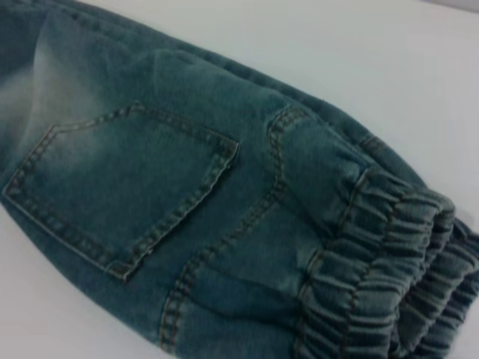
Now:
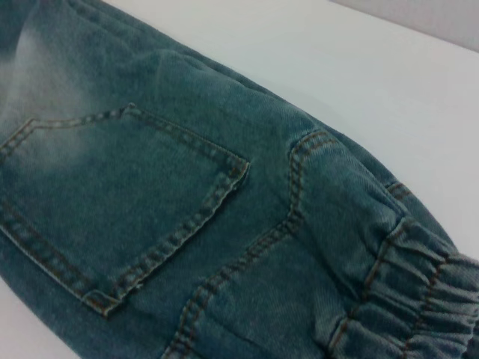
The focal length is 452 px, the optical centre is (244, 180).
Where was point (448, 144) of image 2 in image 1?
[398, 92]
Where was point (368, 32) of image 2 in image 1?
out of view
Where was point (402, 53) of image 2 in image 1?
[357, 14]
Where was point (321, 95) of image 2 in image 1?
[287, 63]
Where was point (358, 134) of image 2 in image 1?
[320, 94]
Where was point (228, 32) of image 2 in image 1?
[203, 16]
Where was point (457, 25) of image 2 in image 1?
out of view
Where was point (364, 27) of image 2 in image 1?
out of view
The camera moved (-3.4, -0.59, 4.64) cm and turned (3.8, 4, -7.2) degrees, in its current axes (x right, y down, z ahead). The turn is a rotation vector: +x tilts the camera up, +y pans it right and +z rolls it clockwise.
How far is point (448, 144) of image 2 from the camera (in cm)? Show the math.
Match in image 1: (398, 92)
Lens distortion: small
Without the rotation = (398, 92) rotated by (-3.8, -4, 7.2) degrees = (370, 142)
Parallax in x = 370 − 448 = -78 px
Pixels from centre = 370 − 244 = 126 px
Depth = (focal length × move right − pixels from centre × move ahead) / parallax = (452 × (-3.4) − 126 × 4.64) / (-78) = (-1536.8 − 584.64) / (-78) = -2121.44 / (-78) = 27.2 cm
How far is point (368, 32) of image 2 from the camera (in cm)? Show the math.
Match in image 1: out of view, so can't triangulate
Depth ≈ 33.1 cm
